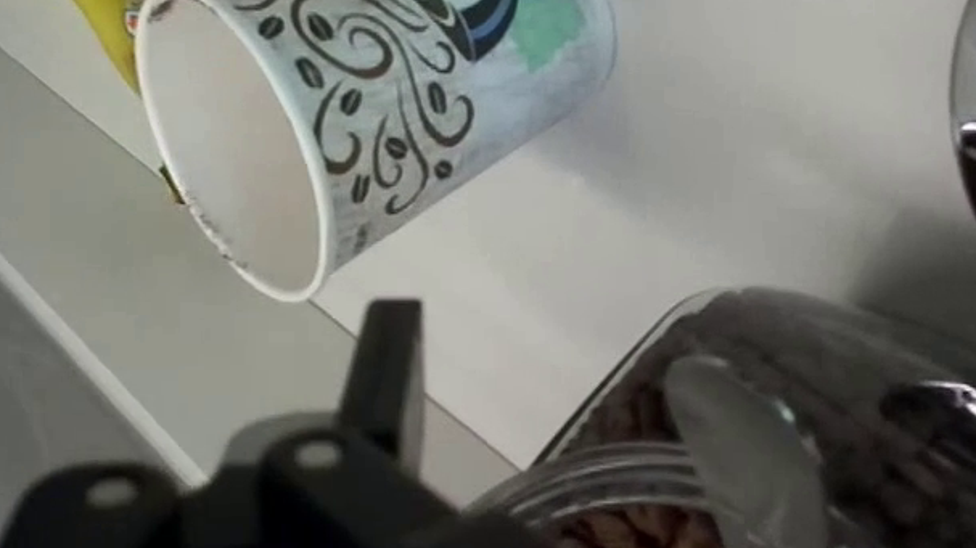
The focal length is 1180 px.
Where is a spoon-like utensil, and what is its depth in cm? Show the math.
Location: (750, 462)
Edge pixels: (707, 501), (821, 455)
Size in pixels = sqrt((821 - 707)^2 + (501 - 455)^2) = 123 px
Real size ≈ 2.1 cm
Distance from the camera = focal length * real size / size in pixels = 1180 * 2.1 / 123 = 20.1 cm
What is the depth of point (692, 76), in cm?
32.7
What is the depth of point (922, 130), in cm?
27.7
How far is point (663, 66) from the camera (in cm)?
33.2
